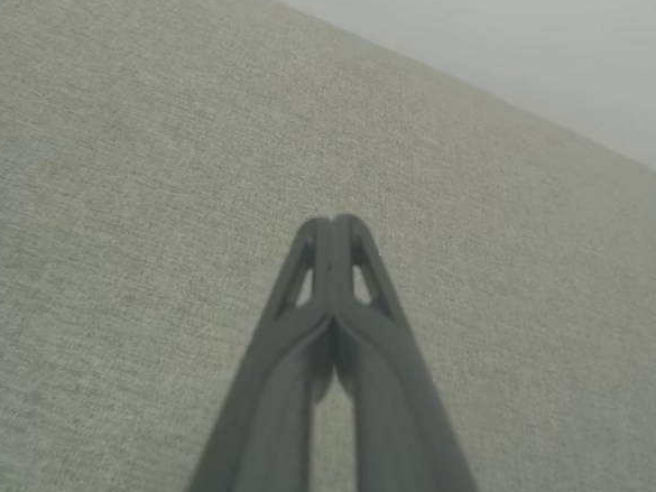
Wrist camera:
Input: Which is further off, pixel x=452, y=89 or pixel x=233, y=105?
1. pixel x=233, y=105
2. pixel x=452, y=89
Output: 2.
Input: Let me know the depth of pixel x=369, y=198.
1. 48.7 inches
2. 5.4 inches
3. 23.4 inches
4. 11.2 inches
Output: 4.
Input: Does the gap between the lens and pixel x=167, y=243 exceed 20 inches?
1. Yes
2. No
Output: 2.
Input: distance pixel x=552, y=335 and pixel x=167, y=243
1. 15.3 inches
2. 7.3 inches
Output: 2.
